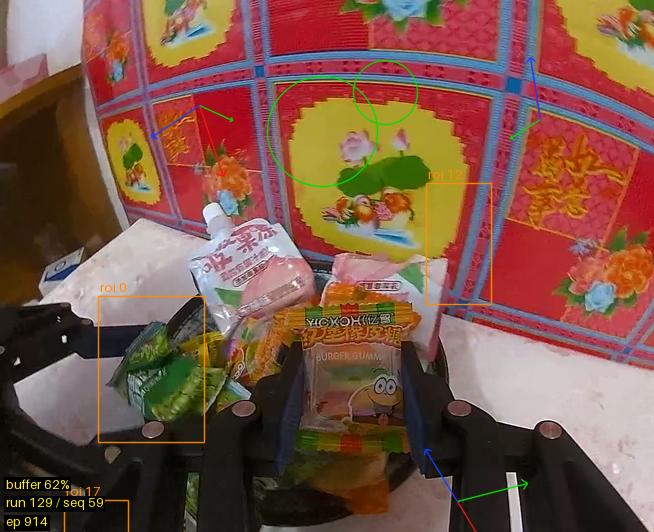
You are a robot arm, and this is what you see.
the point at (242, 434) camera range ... 68 mm
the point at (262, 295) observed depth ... 177 mm
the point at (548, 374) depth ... 150 mm
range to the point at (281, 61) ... 155 mm
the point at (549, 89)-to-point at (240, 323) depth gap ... 65 mm
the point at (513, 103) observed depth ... 112 mm
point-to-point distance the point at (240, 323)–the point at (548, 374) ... 192 mm
